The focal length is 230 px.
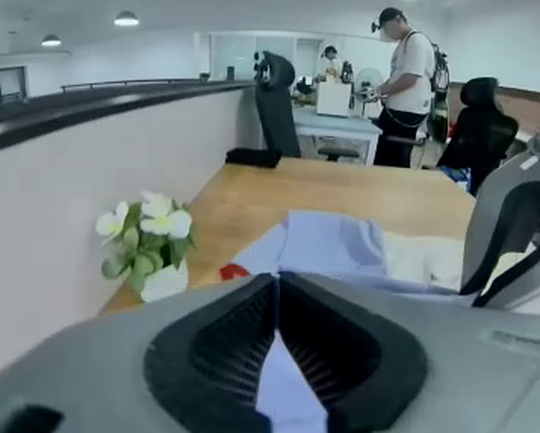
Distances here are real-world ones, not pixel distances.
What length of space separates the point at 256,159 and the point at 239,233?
1.208 ft

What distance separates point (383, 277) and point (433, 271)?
0.320 ft

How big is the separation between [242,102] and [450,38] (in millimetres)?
5746

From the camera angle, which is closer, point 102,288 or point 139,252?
point 139,252

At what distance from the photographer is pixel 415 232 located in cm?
45.2

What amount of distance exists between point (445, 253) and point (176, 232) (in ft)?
1.477

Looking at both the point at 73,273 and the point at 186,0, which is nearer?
the point at 73,273

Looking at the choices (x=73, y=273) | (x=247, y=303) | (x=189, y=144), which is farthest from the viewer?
(x=189, y=144)

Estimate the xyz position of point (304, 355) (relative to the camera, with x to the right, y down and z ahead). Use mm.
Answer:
(15, 62, 97)

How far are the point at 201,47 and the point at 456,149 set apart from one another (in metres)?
5.259

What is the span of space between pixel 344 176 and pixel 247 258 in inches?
17.73

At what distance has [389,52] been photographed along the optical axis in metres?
3.723

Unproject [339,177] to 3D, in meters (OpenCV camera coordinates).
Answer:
(0.212, -0.113, 0.670)

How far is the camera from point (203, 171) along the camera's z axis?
56.0 centimetres

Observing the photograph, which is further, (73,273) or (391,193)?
(391,193)

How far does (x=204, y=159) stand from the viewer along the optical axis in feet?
1.828

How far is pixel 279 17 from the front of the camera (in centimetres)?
359.8

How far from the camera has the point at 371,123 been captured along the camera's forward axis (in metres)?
1.530

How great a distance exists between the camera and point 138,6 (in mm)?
3297

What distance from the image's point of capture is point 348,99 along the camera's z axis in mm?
1570

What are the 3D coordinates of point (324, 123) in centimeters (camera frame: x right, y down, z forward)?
(37.6, -62.2, 143.3)

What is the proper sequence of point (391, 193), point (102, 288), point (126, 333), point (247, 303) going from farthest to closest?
point (391, 193)
point (102, 288)
point (247, 303)
point (126, 333)

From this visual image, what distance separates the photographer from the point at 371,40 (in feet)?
12.051
